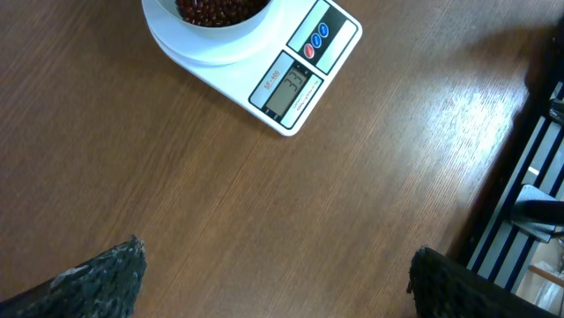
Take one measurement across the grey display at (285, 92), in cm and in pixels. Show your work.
Real size ≈ 5.0 cm
Edges: (274, 111), (299, 72)
Apparent size = √((299 - 274)² + (111 - 72)²) = 46 px
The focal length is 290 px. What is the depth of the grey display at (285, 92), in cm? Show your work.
Depth = focal length · real size / apparent size = 290 · 5.0 / 46 = 31.5 cm
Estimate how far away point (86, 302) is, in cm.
6.8
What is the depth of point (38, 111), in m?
0.311
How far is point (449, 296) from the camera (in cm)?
7.8
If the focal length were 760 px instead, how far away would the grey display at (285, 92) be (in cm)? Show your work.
Depth = focal length · real size / apparent size = 760 · 5.0 / 46 = 82.6 cm
